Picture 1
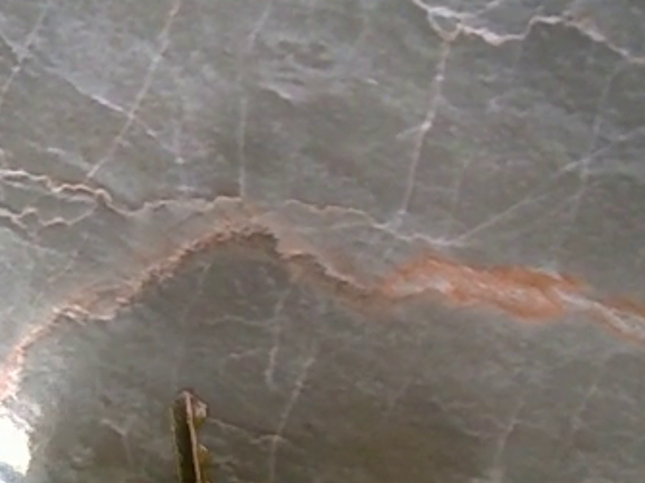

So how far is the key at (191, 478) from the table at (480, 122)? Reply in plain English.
The distance from the key at (191, 478) to the table at (480, 122) is 0.055 meters.

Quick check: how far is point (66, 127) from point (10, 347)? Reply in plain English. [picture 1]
Measured point to point, point (66, 127) and point (10, 347) are 0.027 meters apart.

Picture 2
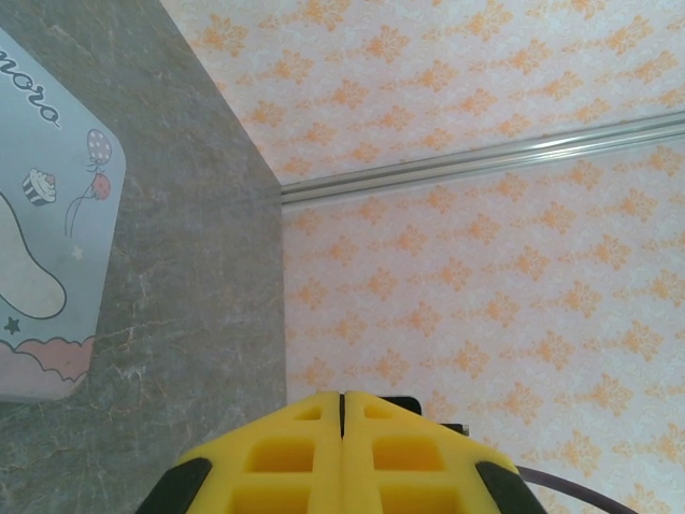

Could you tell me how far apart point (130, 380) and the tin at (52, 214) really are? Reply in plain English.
A string stretched from point (130, 380) to the tin at (52, 214) would measure 0.180 meters.

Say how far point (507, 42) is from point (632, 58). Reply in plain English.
Taking depth into account, point (507, 42) and point (632, 58) are 0.191 meters apart.

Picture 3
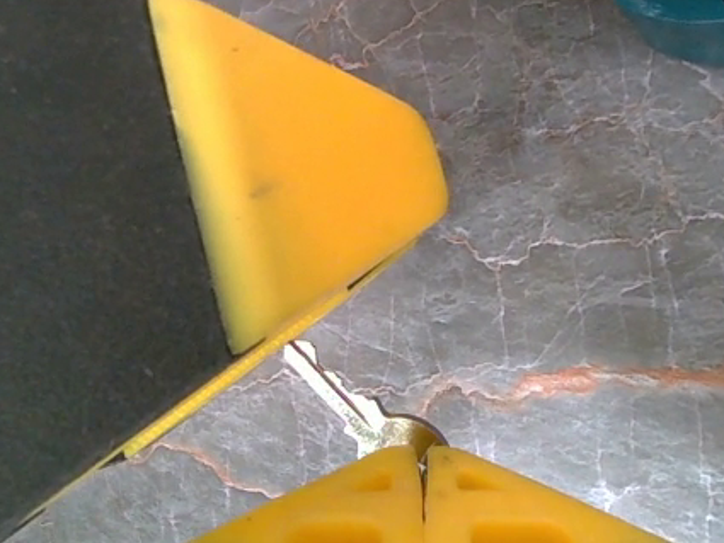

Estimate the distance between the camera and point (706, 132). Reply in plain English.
The depth of point (706, 132) is 0.126 meters.

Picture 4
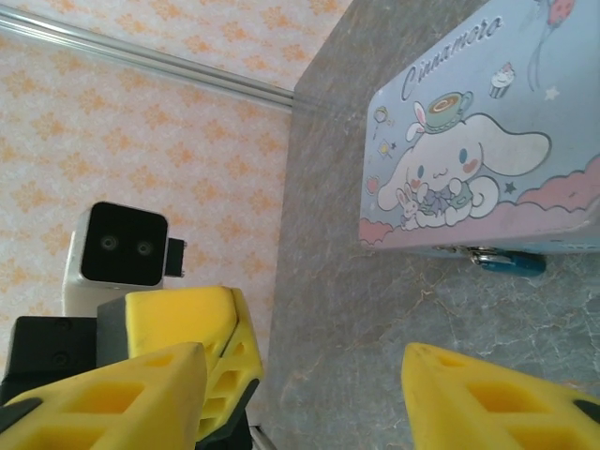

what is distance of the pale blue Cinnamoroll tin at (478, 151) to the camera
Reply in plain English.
From the lens, the pale blue Cinnamoroll tin at (478, 151) is about 0.185 meters away.

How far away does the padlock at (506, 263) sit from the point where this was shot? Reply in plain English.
Looking through the camera, the padlock at (506, 263) is about 0.212 meters away.

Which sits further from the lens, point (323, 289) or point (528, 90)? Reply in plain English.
Between point (528, 90) and point (323, 289), the object deeper in the scene is point (323, 289).

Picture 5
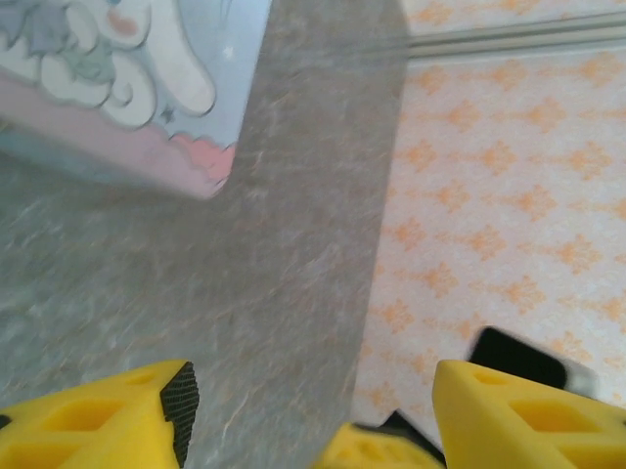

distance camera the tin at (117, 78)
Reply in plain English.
From where the picture was taken, the tin at (117, 78) is about 0.113 meters away.

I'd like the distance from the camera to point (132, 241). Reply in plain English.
Point (132, 241) has a depth from the camera of 0.211 meters.

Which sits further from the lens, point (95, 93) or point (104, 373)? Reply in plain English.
Between point (104, 373) and point (95, 93), the one lying at greater depth is point (104, 373).

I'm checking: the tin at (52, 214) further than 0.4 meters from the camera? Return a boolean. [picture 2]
False

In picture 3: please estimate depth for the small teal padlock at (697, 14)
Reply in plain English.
The scene depth at the small teal padlock at (697, 14) is 0.103 meters.

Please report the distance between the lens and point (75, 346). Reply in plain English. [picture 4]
The depth of point (75, 346) is 0.151 meters.

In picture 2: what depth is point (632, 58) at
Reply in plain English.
From the lens, point (632, 58) is about 0.580 meters away.

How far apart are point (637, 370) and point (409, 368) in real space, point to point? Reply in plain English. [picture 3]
Measured in 3D, the distance from point (637, 370) to point (409, 368) is 0.059 meters.

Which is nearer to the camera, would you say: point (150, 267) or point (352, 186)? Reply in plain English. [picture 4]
Between point (150, 267) and point (352, 186), the one more in the foreground is point (150, 267).

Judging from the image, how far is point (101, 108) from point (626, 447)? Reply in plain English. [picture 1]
The actual distance between point (101, 108) and point (626, 447) is close to 0.075 meters.

